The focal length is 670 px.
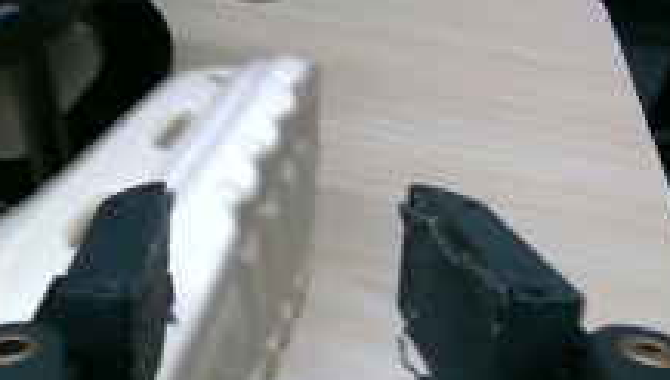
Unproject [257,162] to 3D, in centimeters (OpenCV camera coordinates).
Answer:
(-1.9, -0.7, 16.1)

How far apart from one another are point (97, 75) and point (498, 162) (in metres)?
0.217

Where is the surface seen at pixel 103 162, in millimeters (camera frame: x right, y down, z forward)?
(-61, -7, 171)

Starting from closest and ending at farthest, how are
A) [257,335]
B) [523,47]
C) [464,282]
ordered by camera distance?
[464,282]
[257,335]
[523,47]

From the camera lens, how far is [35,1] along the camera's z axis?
0.691 ft

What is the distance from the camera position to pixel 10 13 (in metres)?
0.208

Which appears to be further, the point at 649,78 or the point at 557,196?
the point at 649,78

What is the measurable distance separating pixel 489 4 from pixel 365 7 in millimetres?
92

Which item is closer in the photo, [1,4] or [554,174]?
[1,4]

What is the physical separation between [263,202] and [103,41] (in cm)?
26.2

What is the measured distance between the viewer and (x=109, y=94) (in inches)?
13.35

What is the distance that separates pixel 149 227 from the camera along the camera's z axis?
8.3 cm

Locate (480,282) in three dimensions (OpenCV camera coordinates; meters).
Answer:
(0.016, 0.011, 0.080)

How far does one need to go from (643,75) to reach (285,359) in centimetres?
169.5

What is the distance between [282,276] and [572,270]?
15.4 centimetres

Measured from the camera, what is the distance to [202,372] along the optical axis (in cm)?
14.8

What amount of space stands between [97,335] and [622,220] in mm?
316

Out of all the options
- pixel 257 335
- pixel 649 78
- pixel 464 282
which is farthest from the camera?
pixel 649 78

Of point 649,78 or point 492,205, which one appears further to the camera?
point 649,78

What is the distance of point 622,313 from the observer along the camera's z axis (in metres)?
0.297

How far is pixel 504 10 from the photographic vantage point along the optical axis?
1.640 feet

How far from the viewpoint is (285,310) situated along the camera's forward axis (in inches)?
9.27

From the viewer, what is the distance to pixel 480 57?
444mm
